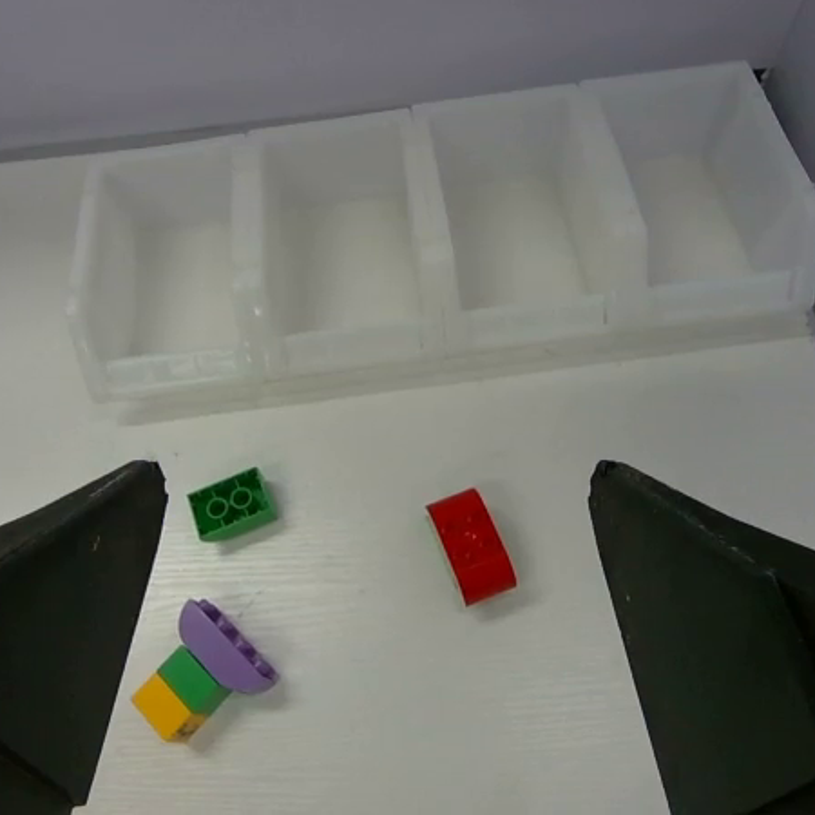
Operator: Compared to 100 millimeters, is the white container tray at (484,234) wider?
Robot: Yes
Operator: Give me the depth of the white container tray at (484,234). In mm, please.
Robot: 547 millimeters
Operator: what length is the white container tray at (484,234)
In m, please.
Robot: 0.473 meters
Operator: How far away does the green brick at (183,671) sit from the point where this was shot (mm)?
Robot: 387 millimeters
